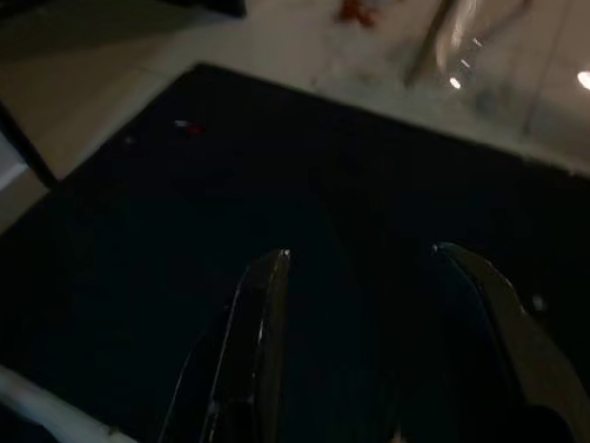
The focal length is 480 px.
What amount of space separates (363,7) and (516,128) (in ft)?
1.882

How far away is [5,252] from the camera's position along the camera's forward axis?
3.215 feet

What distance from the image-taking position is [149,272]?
92.5 centimetres

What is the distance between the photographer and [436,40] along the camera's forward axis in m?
1.054

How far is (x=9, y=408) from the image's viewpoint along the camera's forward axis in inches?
32.64

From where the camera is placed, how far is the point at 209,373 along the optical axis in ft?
0.243

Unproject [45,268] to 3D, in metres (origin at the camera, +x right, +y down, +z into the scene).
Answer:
(-0.475, 0.088, 0.953)

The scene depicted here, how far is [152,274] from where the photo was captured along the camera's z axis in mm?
922

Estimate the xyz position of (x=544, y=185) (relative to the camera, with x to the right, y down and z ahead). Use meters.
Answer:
(0.519, -0.075, 0.962)

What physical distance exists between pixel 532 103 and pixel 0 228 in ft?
3.963

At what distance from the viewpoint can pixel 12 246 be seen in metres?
0.985

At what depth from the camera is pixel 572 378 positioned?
2.72 inches

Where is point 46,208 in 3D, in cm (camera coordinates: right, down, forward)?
(-51.8, -2.8, 103.6)

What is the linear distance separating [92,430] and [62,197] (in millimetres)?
489

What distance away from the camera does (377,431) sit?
2.423 ft

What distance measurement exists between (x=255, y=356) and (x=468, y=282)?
40mm
